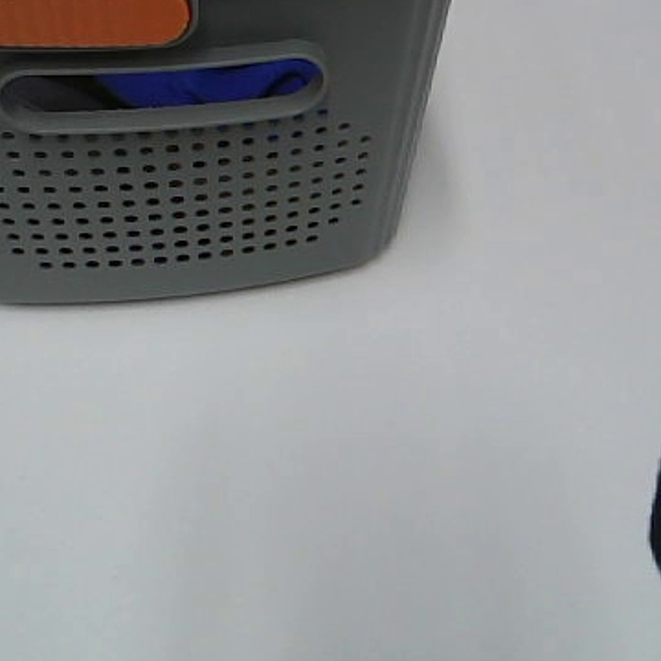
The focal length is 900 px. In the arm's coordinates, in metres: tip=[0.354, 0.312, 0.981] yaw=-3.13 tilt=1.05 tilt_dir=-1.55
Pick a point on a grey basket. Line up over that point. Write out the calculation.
Grey basket: at (182, 195)
Spot straight below the gripper: below the picture
Gap right in the picture ≈ -0.049 m
Gap up in the picture ≈ 0.210 m
Picture right, in the arm's axes = (cos(yaw), sin(yaw)) = (cos(-3.13), sin(-3.13)) = (-1.000, -0.012)
Picture up, in the arm's axes = (-sin(yaw), cos(yaw)) = (0.012, -1.000)
Move = gap right · picture right + gap up · picture up = -0.049 · (-1.000, -0.012) + 0.210 · (0.012, -1.000) = (0.052, -0.209) m
New position = tip + move = (0.354, 0.312) + (0.052, -0.209) = (0.406, 0.103) m
Distance to move = √(0.052² + (-0.209)²) = 0.215 m
Lined up before the move (within 0.02 m)? 0.215 ≥ 0.02, so no
